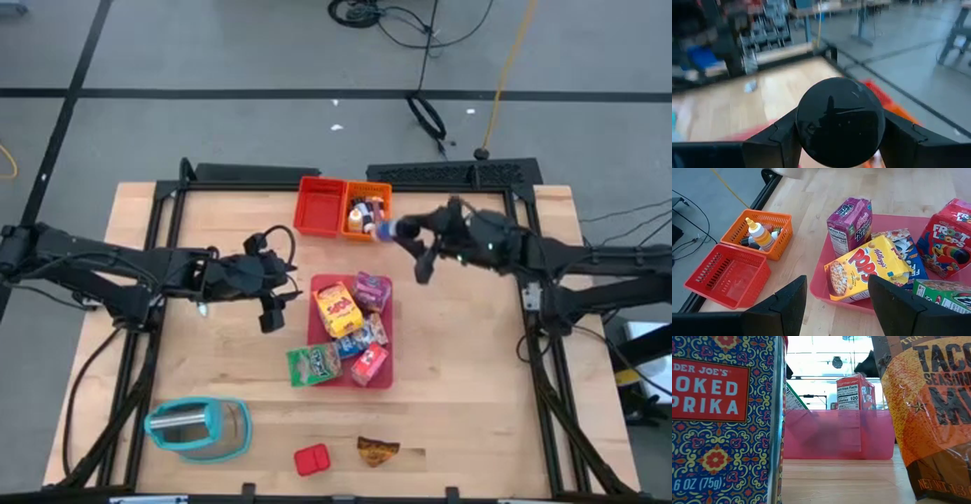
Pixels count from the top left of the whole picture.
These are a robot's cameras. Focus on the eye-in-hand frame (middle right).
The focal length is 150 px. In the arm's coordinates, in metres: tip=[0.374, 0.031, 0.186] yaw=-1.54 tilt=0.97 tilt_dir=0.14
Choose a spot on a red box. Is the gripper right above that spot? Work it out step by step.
Red box: pixel (947, 233)
Going straight down, the gripper lands at: (847, 326)
Offset right in the image ≈ 0.154 m
Offset up in the image ≈ 0.096 m
Image right, in the arm's axes = (cos(yaw), sin(yaw)) = (cos(-1.54), sin(-1.54)) = (0.031, -1.000)
Image up, in the arm's axes = (-sin(yaw), cos(yaw)) = (1.000, 0.031)
Move = offset right × image right + offset up × image up = 0.154 × (0.031, -1.000) + 0.096 × (1.000, 0.031) = (0.101, -0.151) m
Target = tip + move = (0.374, 0.031) + (0.101, -0.151) = (0.475, -0.120) m
Distance to move = √(0.101² + (-0.151)²) = 0.182 m
Lined up (within 0.02 m)? 0.182 ≥ 0.02, so no
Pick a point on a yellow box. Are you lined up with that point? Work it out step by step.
Yellow box: pixel (866, 269)
Going straight down, the gripper lands at: (847, 326)
Offset right in the image ≈ 0.039 m
Offset up in the image ≈ 0.068 m
Image right, in the arm's axes = (cos(yaw), sin(yaw)) = (cos(-1.54), sin(-1.54)) = (0.031, -1.000)
Image up, in the arm's axes = (-sin(yaw), cos(yaw)) = (1.000, 0.031)
Move = offset right × image right + offset up × image up = 0.039 × (0.031, -1.000) + 0.068 × (1.000, 0.031) = (0.069, -0.037) m
Target = tip + move = (0.374, 0.031) + (0.069, -0.037) = (0.443, -0.006) m
Distance to move = √(0.069² + (-0.037)²) = 0.078 m
Lined up (within 0.02 m)? 0.078 ≥ 0.02, so no
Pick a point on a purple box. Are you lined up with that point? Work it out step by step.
Purple box: pixel (849, 219)
Going straight down, the gripper lands at: (847, 326)
Offset right in the image ≈ 0.021 m
Offset up in the image ≈ 0.125 m
Image right, in the arm's axes = (cos(yaw), sin(yaw)) = (cos(-1.54), sin(-1.54)) = (0.031, -1.000)
Image up, in the arm's axes = (-sin(yaw), cos(yaw)) = (1.000, 0.031)
Move = offset right × image right + offset up × image up = 0.021 × (0.031, -1.000) + 0.125 × (1.000, 0.031) = (0.126, -0.017) m
Target = tip + move = (0.374, 0.031) + (0.126, -0.017) = (0.500, 0.014) m
Distance to move = √(0.126² + (-0.017)²) = 0.127 m
Lined up (within 0.02 m)? 0.127 ≥ 0.02, so no
